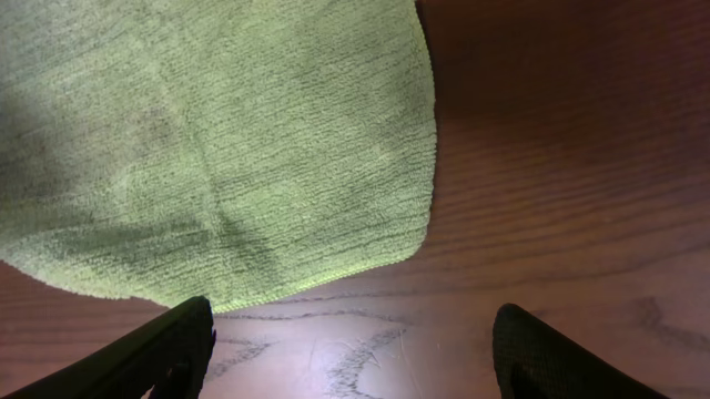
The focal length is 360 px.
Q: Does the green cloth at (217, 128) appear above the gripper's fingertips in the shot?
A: yes
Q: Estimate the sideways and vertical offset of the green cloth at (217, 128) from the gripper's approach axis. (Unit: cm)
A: left 7.9; up 2.1
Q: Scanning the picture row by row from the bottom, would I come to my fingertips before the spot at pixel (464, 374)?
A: no
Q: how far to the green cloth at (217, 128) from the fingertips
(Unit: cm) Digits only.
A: 15.9
